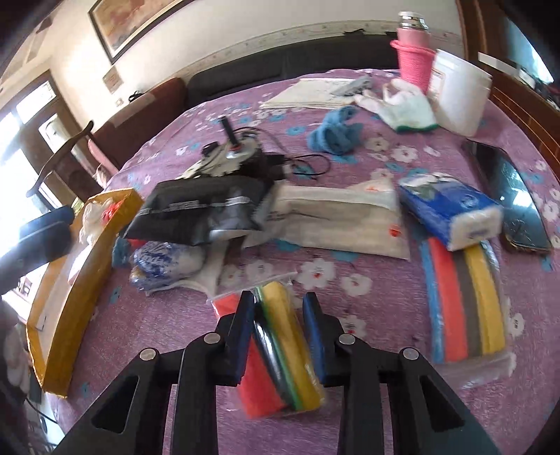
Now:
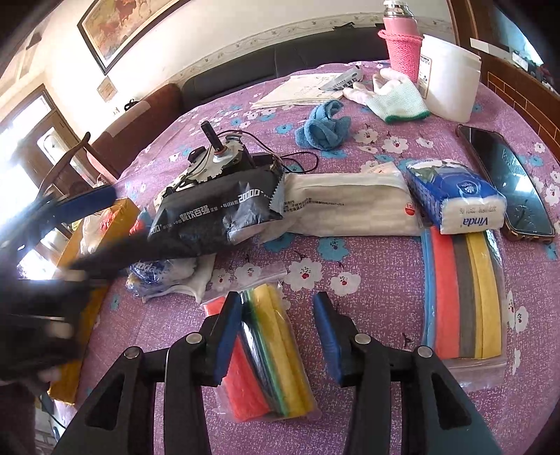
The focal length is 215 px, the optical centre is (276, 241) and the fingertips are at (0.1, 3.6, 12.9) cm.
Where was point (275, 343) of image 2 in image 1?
[287, 342]
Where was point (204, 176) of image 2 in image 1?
[218, 171]
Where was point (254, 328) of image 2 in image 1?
[267, 326]
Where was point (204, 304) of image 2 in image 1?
[211, 300]
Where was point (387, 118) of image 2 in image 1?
[397, 128]
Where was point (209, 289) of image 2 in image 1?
[218, 285]
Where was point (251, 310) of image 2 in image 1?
[263, 309]
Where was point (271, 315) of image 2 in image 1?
[282, 313]
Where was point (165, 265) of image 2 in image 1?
[173, 257]
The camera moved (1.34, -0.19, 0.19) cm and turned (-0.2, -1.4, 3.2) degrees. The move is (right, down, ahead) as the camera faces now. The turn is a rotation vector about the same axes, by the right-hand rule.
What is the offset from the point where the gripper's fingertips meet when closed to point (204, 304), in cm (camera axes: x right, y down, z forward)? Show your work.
Match in image 1: (211, 300)
Lens distortion: too large to triangulate
Estimated depth: about 15.1 cm
Right of the camera: about -5.5 cm
Down from the camera: about 4.8 cm
From the fingertips = (right, down, depth) - fingertips = (-5.5, 4.8, 15.1) - (0.1, 3.6, 12.9) = (-5.6, 1.2, 2.2) cm
Between the fingers? no
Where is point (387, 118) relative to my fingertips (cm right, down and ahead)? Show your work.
Match in image 1: (397, 128)
Lens distortion: too large to triangulate
Estimated depth: about 19.4 cm
Right of the camera: about 12.8 cm
Down from the camera: about -14.1 cm
From the fingertips = (right, down, depth) - fingertips = (12.8, -14.1, 19.4) - (0.1, 3.6, 12.9) = (12.7, -17.7, 6.5) cm
Between the fingers? no
